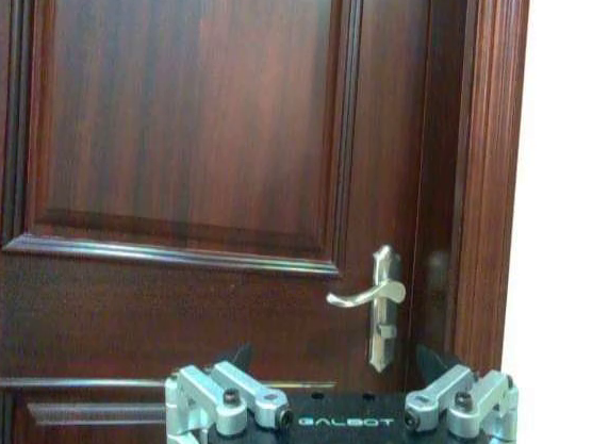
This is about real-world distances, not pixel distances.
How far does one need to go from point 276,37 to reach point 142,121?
21.3 cm

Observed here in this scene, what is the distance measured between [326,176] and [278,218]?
0.088 m

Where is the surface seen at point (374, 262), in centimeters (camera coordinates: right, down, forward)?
(12.4, 4.8, 53.8)

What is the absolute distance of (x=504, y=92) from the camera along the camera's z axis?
0.451m

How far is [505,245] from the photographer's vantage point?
1.451ft

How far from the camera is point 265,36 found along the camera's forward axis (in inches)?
20.71

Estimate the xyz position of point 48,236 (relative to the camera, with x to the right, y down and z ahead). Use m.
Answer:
(-0.328, 0.016, 0.482)

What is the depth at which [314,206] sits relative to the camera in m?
0.532

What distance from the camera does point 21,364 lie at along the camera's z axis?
0.474 metres

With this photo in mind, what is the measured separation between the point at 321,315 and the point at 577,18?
48.4 centimetres

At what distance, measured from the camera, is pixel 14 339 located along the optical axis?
0.473 m

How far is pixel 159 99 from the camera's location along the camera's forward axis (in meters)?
0.507

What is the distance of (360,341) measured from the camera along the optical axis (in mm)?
528

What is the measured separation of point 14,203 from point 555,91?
2.417ft

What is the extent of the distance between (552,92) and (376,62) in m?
0.249

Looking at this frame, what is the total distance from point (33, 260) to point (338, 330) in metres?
0.421

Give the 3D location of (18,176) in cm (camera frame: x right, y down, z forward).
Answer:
(-35.9, -4.4, 47.5)

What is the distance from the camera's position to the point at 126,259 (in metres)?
0.492
